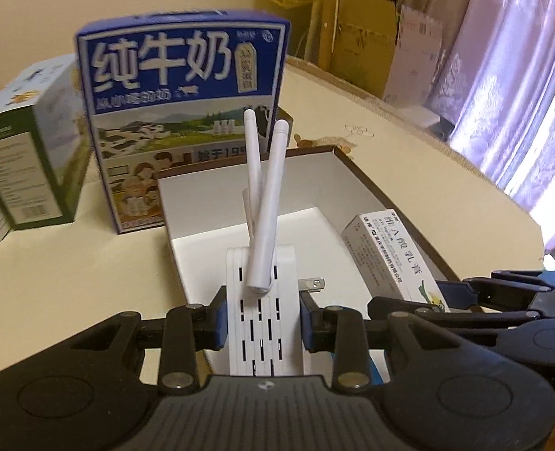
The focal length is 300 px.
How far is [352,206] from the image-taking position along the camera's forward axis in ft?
1.32

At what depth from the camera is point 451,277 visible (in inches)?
10.60

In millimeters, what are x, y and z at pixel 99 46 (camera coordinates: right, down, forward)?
(-170, -173, 212)

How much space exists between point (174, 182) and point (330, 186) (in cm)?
22.3

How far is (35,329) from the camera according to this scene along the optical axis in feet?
0.87

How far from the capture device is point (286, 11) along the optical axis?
105.5 cm

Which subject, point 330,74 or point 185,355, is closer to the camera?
point 185,355

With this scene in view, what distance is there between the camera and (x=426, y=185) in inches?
23.67

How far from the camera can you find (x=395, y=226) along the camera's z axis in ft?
0.68

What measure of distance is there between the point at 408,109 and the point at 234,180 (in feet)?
3.26

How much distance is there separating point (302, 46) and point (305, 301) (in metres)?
1.37

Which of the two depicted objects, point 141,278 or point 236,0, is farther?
point 236,0

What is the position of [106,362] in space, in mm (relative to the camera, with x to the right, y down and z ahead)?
(-42, 34, 60)

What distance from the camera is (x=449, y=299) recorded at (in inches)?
7.13

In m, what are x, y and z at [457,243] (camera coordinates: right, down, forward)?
(0.337, 0.035, 0.487)

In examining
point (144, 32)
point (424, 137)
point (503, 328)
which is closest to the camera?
point (503, 328)

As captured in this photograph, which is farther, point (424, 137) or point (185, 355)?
point (424, 137)

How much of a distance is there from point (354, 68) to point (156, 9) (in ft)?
2.50

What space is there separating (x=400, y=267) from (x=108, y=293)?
329mm

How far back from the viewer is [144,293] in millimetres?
335

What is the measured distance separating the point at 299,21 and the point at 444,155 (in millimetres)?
885

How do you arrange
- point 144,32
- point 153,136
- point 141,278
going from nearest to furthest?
point 144,32 → point 153,136 → point 141,278

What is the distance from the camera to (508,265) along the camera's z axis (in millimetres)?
468
